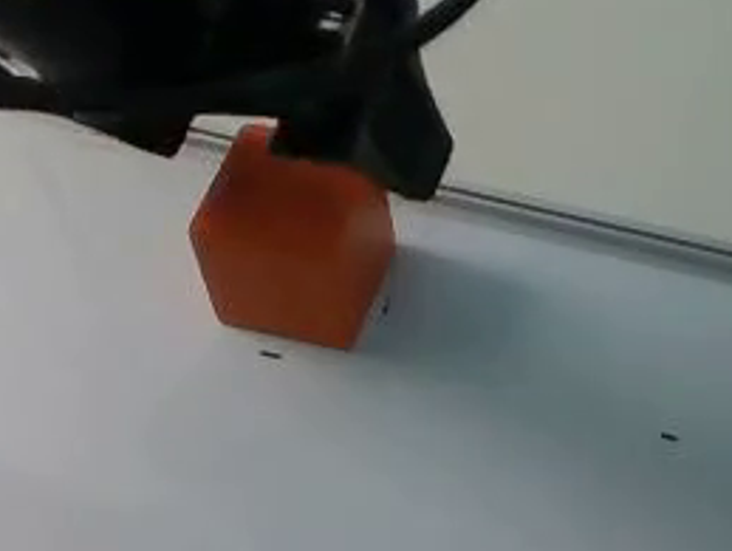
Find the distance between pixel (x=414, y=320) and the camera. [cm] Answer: 59.1 centimetres.
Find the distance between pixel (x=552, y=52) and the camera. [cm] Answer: 66.4 centimetres.
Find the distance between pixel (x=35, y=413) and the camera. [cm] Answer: 59.3 centimetres.
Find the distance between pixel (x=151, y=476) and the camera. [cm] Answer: 57.1 centimetres.
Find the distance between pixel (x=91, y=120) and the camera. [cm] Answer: 48.4 centimetres.
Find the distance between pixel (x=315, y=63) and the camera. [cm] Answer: 44.1 centimetres.
